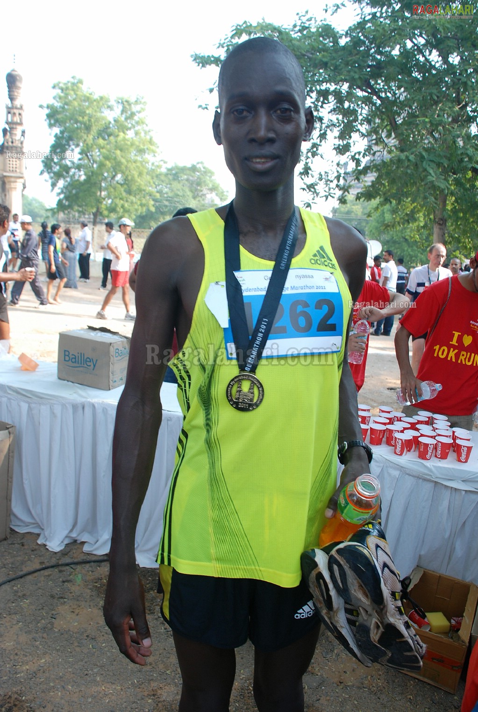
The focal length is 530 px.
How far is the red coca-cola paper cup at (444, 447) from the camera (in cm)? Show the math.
Endpoints: (443, 436), (443, 459)
Real size ≈ 14.3 cm
Size in the image = 459 - 436 = 23 px
Depth = focal length * real size / size in the image = 530 * 14.3 / 23 = 329.5 cm
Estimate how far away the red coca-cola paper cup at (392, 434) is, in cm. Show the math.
Endpoints: (393, 424), (393, 446)
Real size ≈ 14.4 cm
Size in the image = 446 - 424 = 22 px
Depth = focal length * real size / size in the image = 530 * 14.4 / 22 = 346.9 cm
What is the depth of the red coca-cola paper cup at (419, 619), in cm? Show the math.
Endpoints: (408, 615), (430, 628)
Real size ≈ 14.5 cm
Size in the image = sqrt((430 - 408)^2 + (628 - 615)^2) = 26 px
Depth = focal length * real size / size in the image = 530 * 14.5 / 26 = 295.6 cm
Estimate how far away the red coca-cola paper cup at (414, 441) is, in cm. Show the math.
Endpoints: (410, 428), (413, 452)
Real size ≈ 14.6 cm
Size in the image = sqrt((413 - 410)^2 + (452 - 428)^2) = 24 px
Depth = focal length * real size / size in the image = 530 * 14.6 / 24 = 322.4 cm
